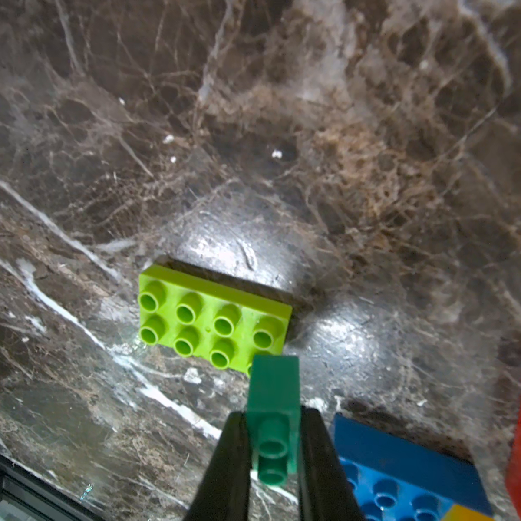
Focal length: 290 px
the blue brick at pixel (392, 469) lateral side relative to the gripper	right
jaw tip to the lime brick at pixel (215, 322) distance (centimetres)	4
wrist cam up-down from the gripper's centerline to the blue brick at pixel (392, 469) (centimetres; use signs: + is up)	-4
